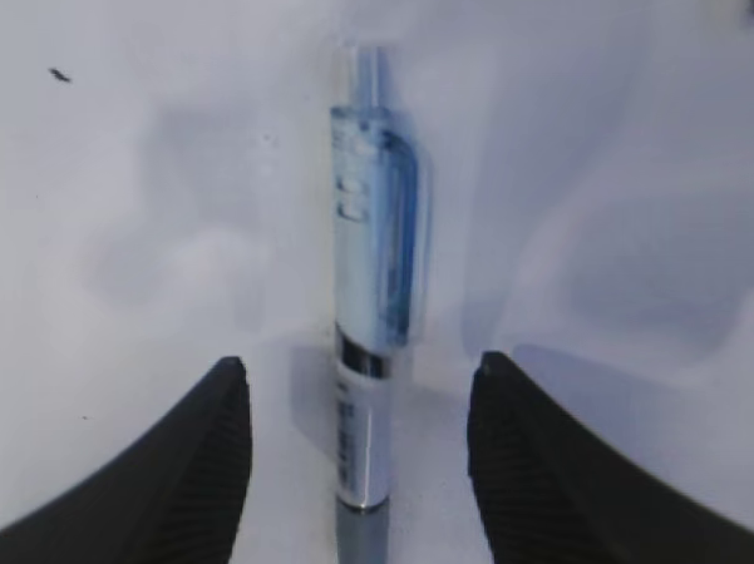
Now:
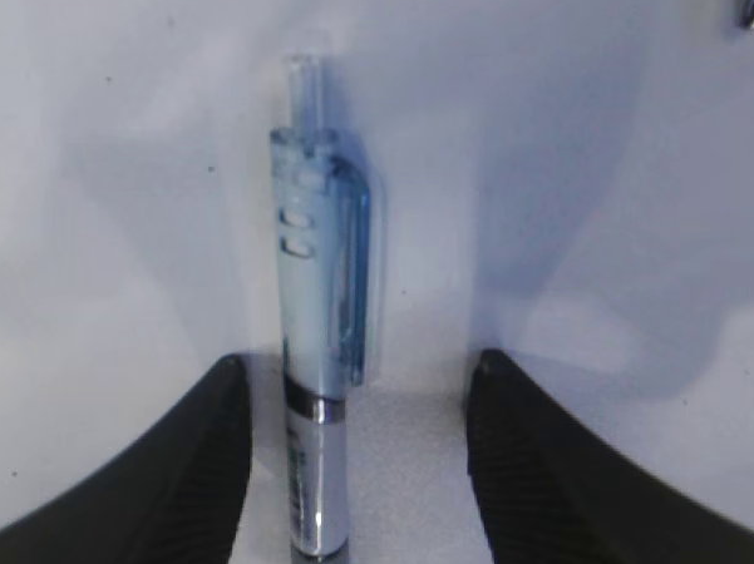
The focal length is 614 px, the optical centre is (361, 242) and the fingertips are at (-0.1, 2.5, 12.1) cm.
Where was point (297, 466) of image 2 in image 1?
[346, 419]
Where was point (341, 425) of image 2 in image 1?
[386, 382]
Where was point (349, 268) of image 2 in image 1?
[397, 237]
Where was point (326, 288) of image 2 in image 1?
[377, 251]
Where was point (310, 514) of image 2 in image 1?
[356, 466]
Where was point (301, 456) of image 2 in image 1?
[350, 409]
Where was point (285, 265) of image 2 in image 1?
[341, 229]
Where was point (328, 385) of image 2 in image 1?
[376, 342]
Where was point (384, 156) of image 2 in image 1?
[431, 134]
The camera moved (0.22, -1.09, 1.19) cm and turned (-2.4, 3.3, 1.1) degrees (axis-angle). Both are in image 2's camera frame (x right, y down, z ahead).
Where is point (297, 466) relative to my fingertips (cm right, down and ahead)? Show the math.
Match in image 1: (346, 419)
Lens distortion: small
Corrected for the turn = (346, 419) rotated by (2.4, -3.3, -1.1) degrees = (314, 393)
Shift in y = 393 − 466 = -73 px
Pixels from centre = 393 − 242 = 151 px
Depth = (focal length × move down − pixels from centre × move ahead) / shift = (614 × (-1.09) − 151 × 1.19) / (-73) = (-669.26 − 179.69) / (-73) = -848.95 / (-73) = 11.6 cm
Right of the camera = (x − centre x) × depth / focal length = (297 − 361) × 11.6 / 614 = -1.2 cm
Down from the camera = (y − centre y) × depth / focal length = (466 − 242) × 11.6 / 614 = 4.2 cm
Offset = (right, down, depth) − fingertips = (-1.2, 4.2, 11.6) − (-0.1, 2.5, 12.1) = (-1.1, 1.7, -0.5) cm
Between the fingers? maybe
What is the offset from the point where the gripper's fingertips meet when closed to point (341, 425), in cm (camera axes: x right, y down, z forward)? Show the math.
Match in image 1: (386, 382)
Lens distortion: small
Corrected for the turn = (386, 382) rotated by (2.4, -3.3, -1.1) degrees = (353, 355)
Shift in y = 355 − 425 = -70 px
Pixels from centre = 355 − 242 = 113 px
Depth = (focal length × move down − pixels from centre × move ahead) / shift = (614 × (-1.09) − 113 × 1.19) / (-70) = (-669.26 − 134.47) / (-70) = -803.73 / (-70) = 11.5 cm
Right of the camera = (x − centre x) × depth / focal length = (341 − 361) × 11.5 / 614 = -0.4 cm
Down from the camera = (y − centre y) × depth / focal length = (425 − 242) × 11.5 / 614 = 3.4 cm
Offset = (right, down, depth) − fingertips = (-0.4, 3.4, 11.5) − (-0.1, 2.5, 12.1) = (-0.3, 0.9, -0.6) cm
Between the fingers? yes
